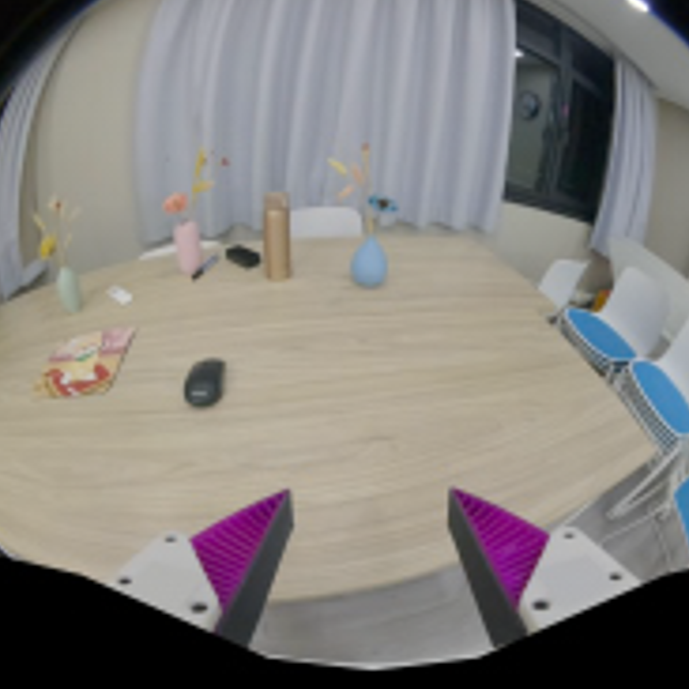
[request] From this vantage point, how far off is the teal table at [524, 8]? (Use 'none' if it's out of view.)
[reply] none
[request] how far behind pixel [118, 359], depth-wise, is pixel [532, 231]?
[reply] 1.208 metres
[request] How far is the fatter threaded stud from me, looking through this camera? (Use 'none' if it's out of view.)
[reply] none
[request] From the camera, how far is pixel [506, 220]?
[reply] 1.660 metres
[request] Which is closer: pixel [171, 498], the wooden desk at [367, 385]? (Use 'none' if it's out of view.)
[reply] Pixel [171, 498]
